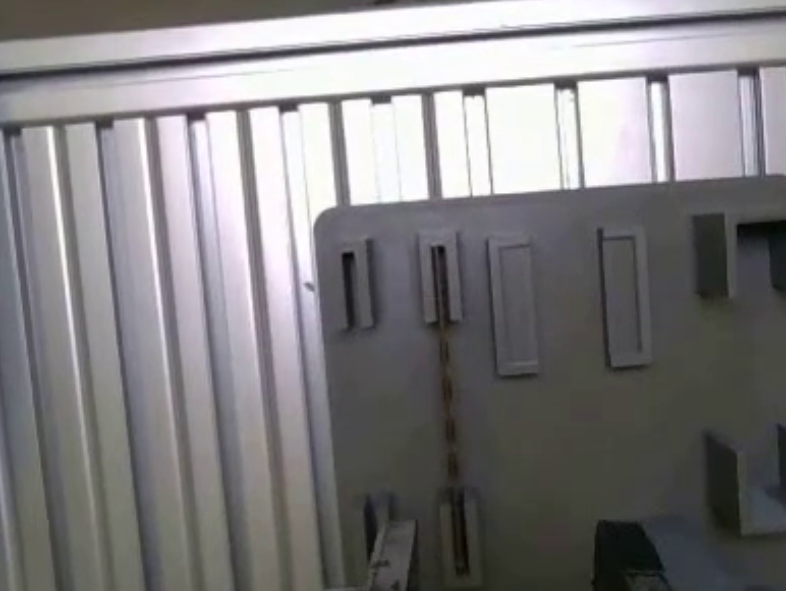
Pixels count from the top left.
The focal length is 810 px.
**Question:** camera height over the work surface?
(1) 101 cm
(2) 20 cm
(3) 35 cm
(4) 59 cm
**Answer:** 3

